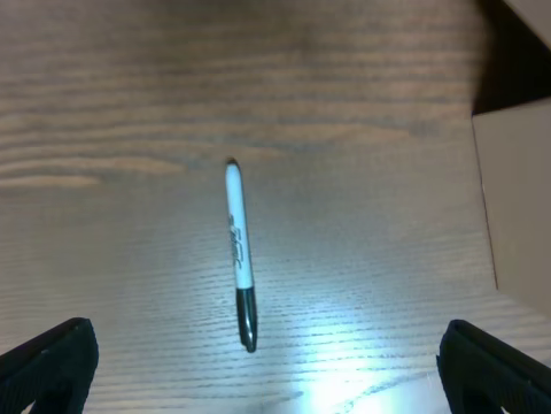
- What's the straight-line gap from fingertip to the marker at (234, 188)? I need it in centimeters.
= 16.9
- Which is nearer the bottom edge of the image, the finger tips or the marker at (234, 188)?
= the finger tips
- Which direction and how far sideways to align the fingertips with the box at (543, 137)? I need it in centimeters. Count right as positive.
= +15.2
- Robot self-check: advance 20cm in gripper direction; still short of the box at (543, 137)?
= no
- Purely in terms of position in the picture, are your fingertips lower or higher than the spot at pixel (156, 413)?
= higher
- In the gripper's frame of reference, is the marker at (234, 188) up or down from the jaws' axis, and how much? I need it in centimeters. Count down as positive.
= +2.8
